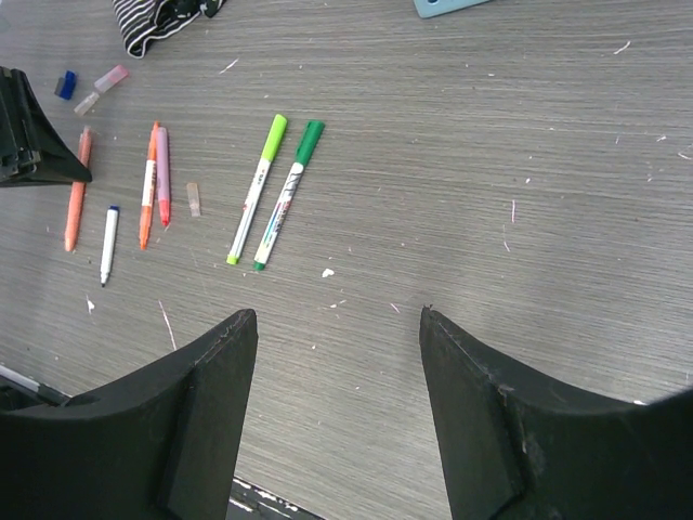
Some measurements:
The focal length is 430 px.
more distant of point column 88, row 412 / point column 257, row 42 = Point column 257, row 42.
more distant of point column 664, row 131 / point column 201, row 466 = Point column 664, row 131.
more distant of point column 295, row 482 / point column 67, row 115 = Point column 67, row 115.
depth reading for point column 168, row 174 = 435 mm.
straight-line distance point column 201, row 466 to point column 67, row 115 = 560 mm.
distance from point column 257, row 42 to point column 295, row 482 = 407 mm.
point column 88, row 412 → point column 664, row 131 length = 355 mm.
